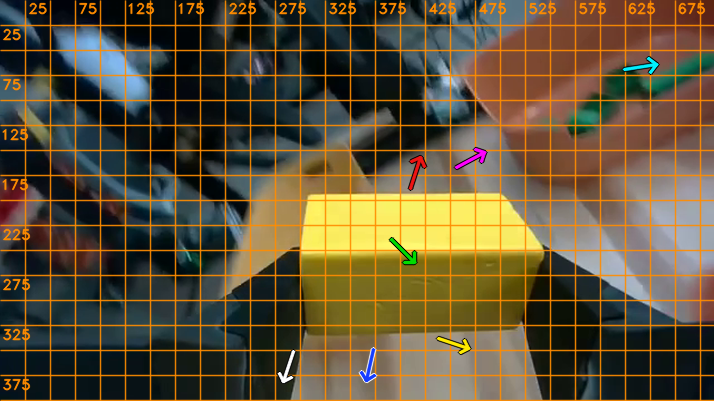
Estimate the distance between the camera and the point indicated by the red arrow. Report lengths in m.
0.607
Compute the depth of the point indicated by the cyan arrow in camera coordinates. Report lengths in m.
0.440
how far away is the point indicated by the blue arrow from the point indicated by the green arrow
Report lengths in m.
0.392
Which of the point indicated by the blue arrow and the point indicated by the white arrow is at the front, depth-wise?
point indicated by the white arrow
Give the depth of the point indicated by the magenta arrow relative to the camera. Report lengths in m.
0.529
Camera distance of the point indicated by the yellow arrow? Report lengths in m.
0.382
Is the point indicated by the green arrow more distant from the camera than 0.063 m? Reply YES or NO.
YES
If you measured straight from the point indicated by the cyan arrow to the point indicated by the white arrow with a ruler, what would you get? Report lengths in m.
0.564
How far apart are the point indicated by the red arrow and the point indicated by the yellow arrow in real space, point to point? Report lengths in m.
0.323
